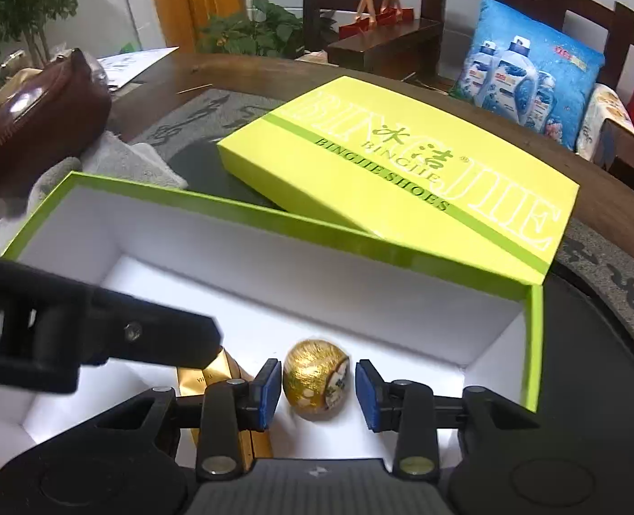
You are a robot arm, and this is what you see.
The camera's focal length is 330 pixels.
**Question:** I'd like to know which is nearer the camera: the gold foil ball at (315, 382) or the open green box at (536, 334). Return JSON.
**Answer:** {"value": "open green box"}

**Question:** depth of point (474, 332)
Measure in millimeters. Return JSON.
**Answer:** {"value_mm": 151}

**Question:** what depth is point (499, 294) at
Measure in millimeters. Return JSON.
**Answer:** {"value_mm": 125}

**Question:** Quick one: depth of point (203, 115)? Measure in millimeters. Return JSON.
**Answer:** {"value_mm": 398}

